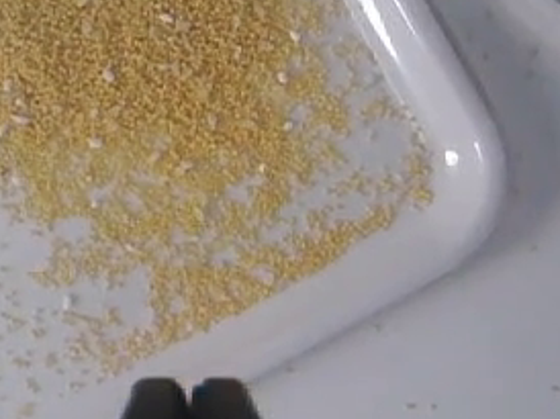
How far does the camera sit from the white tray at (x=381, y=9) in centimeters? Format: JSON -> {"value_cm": 30.1}
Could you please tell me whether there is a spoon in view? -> No, there is no spoon in view.
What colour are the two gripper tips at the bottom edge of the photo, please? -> Black
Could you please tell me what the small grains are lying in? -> In a shallow tray
